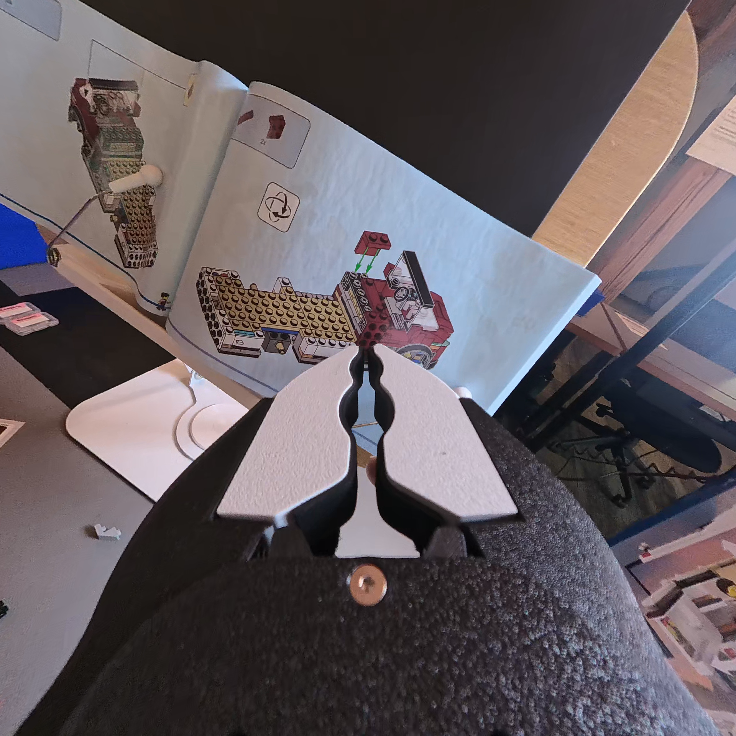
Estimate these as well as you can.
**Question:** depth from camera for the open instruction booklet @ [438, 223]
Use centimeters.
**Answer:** 13.0 cm

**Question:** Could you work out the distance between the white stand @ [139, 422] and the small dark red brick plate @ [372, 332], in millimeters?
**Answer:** 275 mm

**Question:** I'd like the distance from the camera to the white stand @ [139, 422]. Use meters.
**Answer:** 0.296 m

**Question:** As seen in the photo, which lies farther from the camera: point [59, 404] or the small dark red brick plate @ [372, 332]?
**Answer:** point [59, 404]

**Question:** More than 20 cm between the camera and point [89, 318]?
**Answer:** yes

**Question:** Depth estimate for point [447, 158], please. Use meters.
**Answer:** 0.136 m

